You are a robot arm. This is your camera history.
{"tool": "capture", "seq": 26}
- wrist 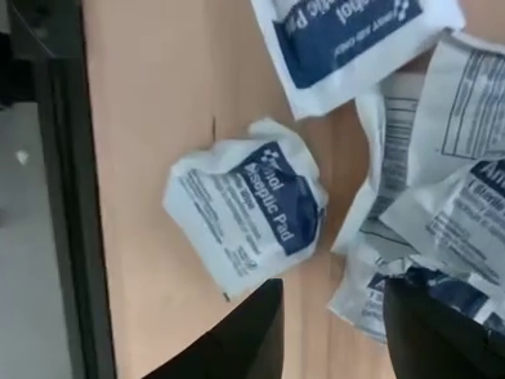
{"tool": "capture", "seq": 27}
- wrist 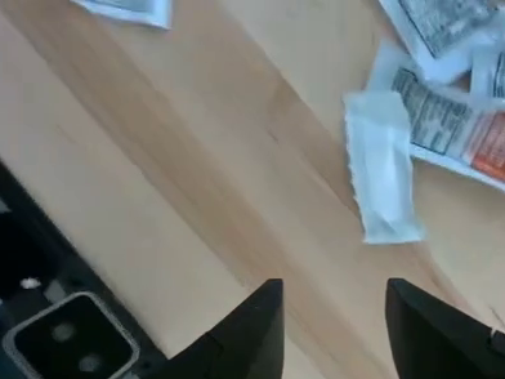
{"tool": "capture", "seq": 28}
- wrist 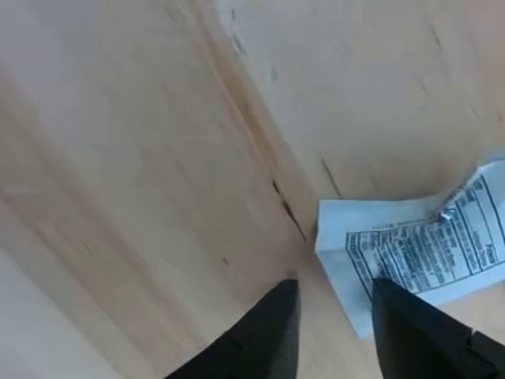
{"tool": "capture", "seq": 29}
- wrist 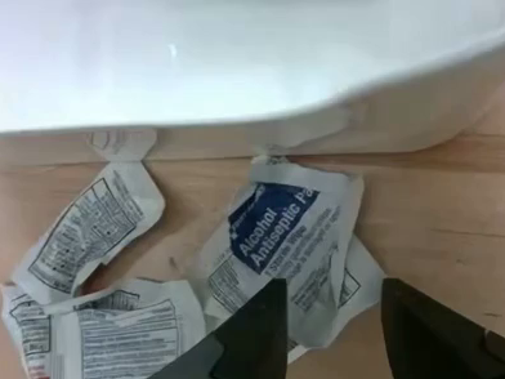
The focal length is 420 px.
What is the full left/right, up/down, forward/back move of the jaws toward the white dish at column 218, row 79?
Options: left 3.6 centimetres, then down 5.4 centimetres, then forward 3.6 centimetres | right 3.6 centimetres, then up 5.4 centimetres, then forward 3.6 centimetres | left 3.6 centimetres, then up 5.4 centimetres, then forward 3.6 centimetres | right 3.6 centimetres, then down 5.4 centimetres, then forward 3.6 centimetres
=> left 3.6 centimetres, then up 5.4 centimetres, then forward 3.6 centimetres
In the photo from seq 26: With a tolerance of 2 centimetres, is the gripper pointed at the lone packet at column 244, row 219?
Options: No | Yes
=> No
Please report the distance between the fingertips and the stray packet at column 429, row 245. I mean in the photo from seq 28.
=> 2.7 centimetres.
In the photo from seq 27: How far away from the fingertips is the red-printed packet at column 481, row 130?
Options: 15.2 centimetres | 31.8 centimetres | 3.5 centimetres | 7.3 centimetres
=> 7.3 centimetres
